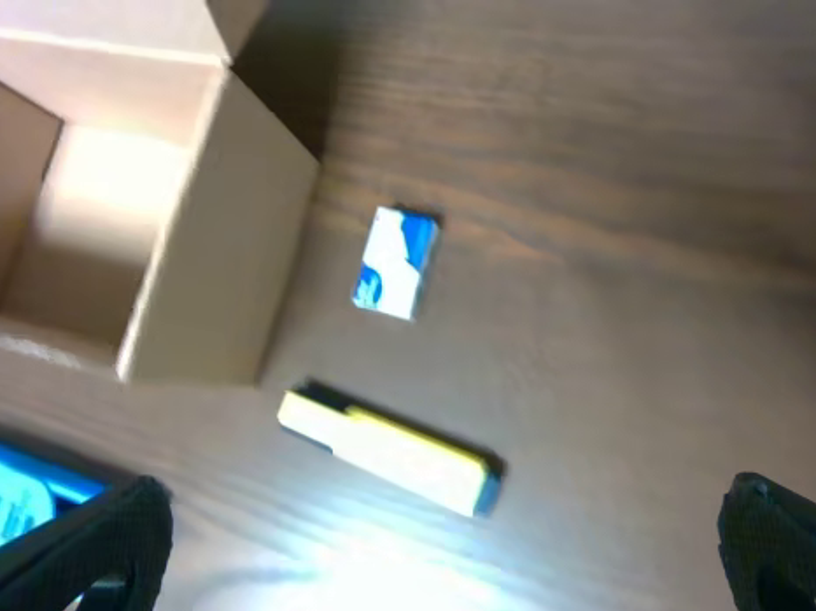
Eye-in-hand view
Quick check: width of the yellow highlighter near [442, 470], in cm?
2.7
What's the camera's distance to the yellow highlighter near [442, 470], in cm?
27.3
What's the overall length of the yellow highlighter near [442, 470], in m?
0.117
